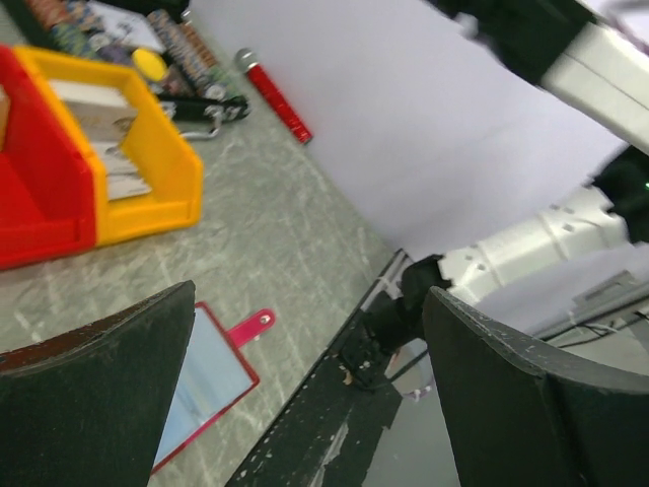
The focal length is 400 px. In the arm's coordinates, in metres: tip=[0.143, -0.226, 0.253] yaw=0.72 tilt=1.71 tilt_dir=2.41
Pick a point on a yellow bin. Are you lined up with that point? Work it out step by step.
Yellow bin: at (163, 156)
Going straight down, the gripper lands at: (81, 475)
Error right in the image ≈ -0.069 m (measured in the arm's xy plane; from this camera angle, the point appears right of the landing spot)
Error up in the image ≈ 0.288 m
Image right, in the arm's axes = (cos(yaw), sin(yaw)) = (cos(0.72), sin(0.72)) = (0.752, 0.659)
Image up, in the arm's axes = (-sin(yaw), cos(yaw)) = (-0.659, 0.752)
Move = error right · image right + error up · image up = -0.069 · (0.752, 0.659) + 0.288 · (-0.659, 0.752) = (-0.242, 0.171) m
Goal = tip + move = (0.143, -0.226) + (-0.242, 0.171) = (-0.099, -0.055) m
Distance to move = √((-0.242)² + 0.171²) = 0.296 m
Lined up (within 0.02 m)? 0.296 ≥ 0.02, so no
